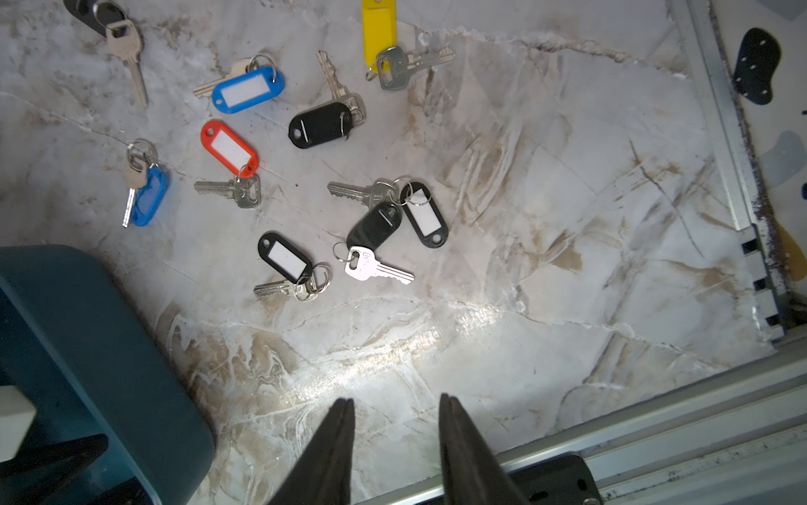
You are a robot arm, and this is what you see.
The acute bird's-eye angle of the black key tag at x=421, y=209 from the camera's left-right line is 61 degrees.
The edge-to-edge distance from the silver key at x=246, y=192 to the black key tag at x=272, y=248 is 2 cm.
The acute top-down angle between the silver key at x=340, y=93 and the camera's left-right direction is 49 degrees.
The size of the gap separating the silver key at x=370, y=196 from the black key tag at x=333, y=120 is 3 cm.
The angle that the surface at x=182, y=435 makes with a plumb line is 10 degrees.
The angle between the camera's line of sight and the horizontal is 79 degrees.
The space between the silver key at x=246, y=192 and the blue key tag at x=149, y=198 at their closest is 2 cm.
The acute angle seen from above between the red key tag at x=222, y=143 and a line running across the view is 39 degrees.
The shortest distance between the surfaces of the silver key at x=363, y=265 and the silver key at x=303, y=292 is 3 cm.
